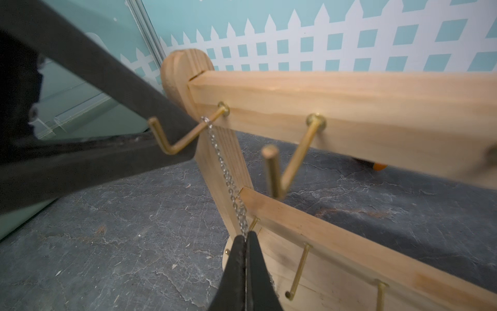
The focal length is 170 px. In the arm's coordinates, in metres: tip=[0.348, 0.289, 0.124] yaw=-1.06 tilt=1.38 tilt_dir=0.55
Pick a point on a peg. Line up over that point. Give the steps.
Peg: at (193, 134)
Spot straight below the gripper: (271, 309)
Error right in the image ≈ -0.011 m
Error up in the image ≈ 0.020 m
Image right, in the arm's axes = (cos(yaw), sin(yaw)) = (cos(-1.06), sin(-1.06)) = (0.489, -0.872)
Image up, in the arm's axes = (-sin(yaw), cos(yaw)) = (0.872, 0.489)
Move = error right · image right + error up · image up = -0.011 · (0.489, -0.872) + 0.020 · (0.872, 0.489) = (0.012, 0.019) m
Goal = tip + move = (0.348, 0.289) + (0.012, 0.019) = (0.360, 0.308) m
Distance to move = √(0.012² + 0.019²) = 0.022 m
Already lined up (within 0.02 m)? 0.022 ≥ 0.02, so no
